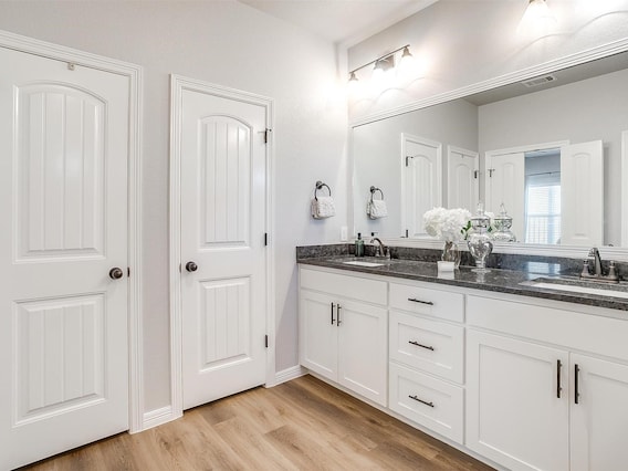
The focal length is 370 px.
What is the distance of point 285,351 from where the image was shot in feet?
9.16

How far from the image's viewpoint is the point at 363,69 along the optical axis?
9.75 ft

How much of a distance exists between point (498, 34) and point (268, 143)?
61.7 inches

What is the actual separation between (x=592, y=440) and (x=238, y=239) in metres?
2.07

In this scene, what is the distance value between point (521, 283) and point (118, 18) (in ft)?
8.16

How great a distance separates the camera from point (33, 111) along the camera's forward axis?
1838 mm

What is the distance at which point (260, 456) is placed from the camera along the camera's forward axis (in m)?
1.90

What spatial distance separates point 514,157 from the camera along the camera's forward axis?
216 cm

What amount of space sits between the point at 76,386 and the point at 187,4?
2244mm

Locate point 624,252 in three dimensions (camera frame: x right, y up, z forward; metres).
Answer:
(1.47, -0.08, 1.72)

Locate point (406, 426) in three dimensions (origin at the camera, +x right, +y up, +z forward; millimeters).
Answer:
(528, -1087, 2115)

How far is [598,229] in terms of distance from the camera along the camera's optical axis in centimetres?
182

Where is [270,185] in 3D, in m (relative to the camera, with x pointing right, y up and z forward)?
(-0.31, 0.36, 2.66)

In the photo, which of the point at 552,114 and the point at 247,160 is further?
the point at 247,160

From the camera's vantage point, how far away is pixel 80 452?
1.96 meters

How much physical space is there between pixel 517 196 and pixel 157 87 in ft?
7.17

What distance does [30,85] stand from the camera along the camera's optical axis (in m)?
1.83

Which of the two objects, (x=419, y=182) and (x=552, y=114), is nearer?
(x=552, y=114)

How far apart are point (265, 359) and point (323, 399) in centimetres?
49

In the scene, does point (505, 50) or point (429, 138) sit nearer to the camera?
point (505, 50)

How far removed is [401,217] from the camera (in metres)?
2.80
